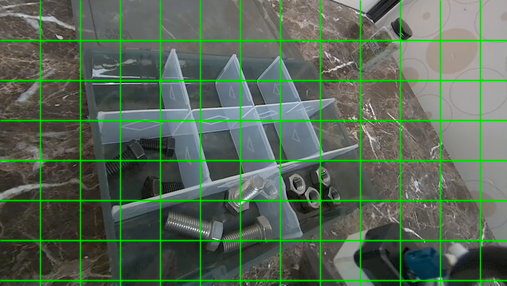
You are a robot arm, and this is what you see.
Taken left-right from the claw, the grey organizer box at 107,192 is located 8.6 cm to the left.
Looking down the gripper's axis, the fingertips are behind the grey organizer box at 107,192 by 7.5 cm.
